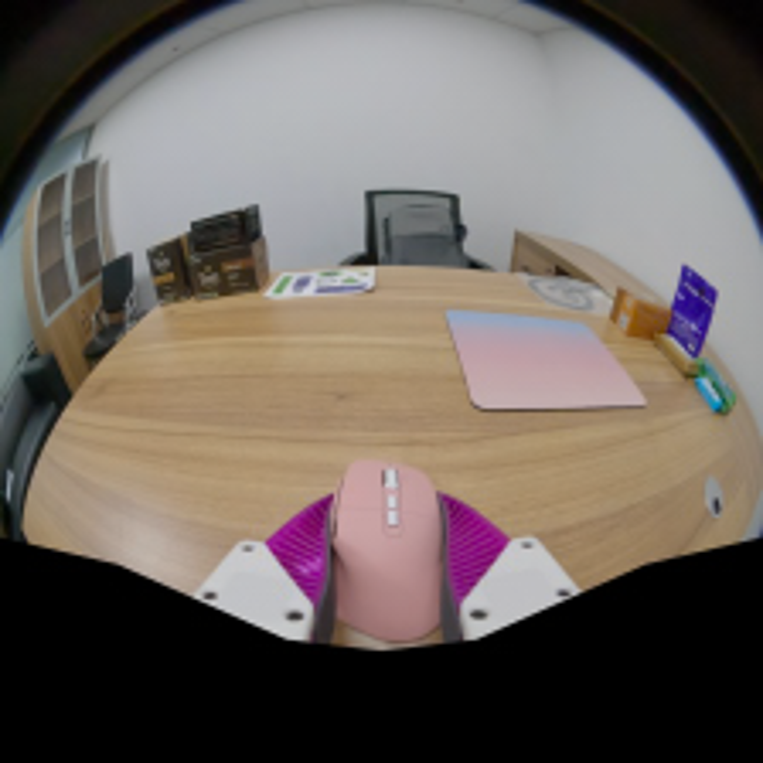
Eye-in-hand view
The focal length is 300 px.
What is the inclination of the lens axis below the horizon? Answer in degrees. 39 deg.
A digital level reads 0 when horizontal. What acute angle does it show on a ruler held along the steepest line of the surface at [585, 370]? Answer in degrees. 1 deg.
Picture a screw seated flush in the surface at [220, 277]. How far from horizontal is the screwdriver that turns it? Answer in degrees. 3 deg.
